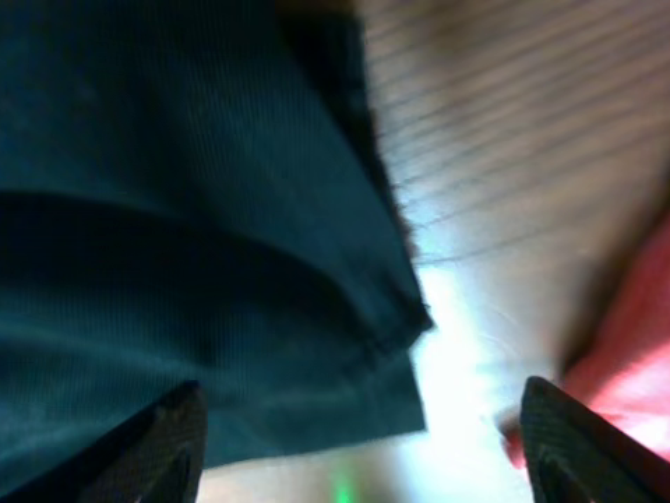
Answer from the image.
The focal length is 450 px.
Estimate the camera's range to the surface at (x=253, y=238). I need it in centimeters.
I'd estimate 13.4 centimeters.
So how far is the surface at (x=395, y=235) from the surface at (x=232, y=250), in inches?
~1.9 inches
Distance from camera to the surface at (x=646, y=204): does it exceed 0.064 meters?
Yes.
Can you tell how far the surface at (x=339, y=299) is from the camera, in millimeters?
That's 147 millimeters.
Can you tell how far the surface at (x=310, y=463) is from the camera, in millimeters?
I'd say 201 millimeters.
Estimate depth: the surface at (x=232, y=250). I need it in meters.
It's roughly 0.136 meters from the lens.
